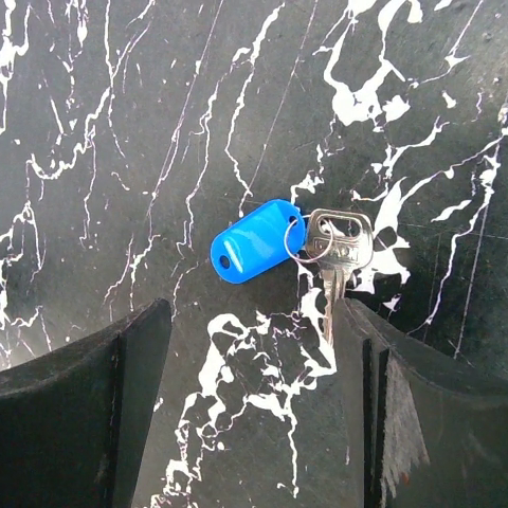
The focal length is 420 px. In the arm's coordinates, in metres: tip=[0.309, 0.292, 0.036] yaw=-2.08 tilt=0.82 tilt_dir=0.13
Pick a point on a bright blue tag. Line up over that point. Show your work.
Bright blue tag: pixel (250, 248)
Spot straight below the gripper: (280, 289)
Offset right in the picture ≈ -0.010 m
Offset up in the picture ≈ 0.017 m
Picture right, in the arm's axes = (cos(yaw), sin(yaw)) = (cos(-2.08), sin(-2.08)) = (-0.487, -0.873)
Picture up, in the arm's axes = (-sin(yaw), cos(yaw)) = (0.873, -0.487)
Move = offset right × picture right + offset up × picture up = -0.010 × (-0.487, -0.873) + 0.017 × (0.873, -0.487) = (0.020, 0.000) m
New position = tip + move = (0.309, 0.292) + (0.020, 0.000) = (0.329, 0.292) m
Length of the move = √(0.020² + 0.000²) = 0.02000 m
Lined up already (within 0.02 m)? 0.02000 ≥ 0.02, so no
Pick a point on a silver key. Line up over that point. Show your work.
Silver key: pixel (349, 253)
Spot straight below the gripper: (280, 289)
Offset right in the picture ≈ 0.028 m
Offset up in the picture ≈ 0.019 m
Picture right, in the arm's axes = (cos(yaw), sin(yaw)) = (cos(-2.08), sin(-2.08)) = (-0.487, -0.873)
Picture up, in the arm's axes = (-sin(yaw), cos(yaw)) = (0.873, -0.487)
Move = offset right × picture right + offset up × picture up = 0.028 × (-0.487, -0.873) + 0.019 × (0.873, -0.487) = (0.003, -0.034) m
New position = tip + move = (0.309, 0.292) + (0.003, -0.034) = (0.312, 0.258) m
Length of the move = √(0.003² + (-0.034)²) = 0.034 m
Lined up already (within 0.02 m)? 0.034 ≥ 0.02, so no
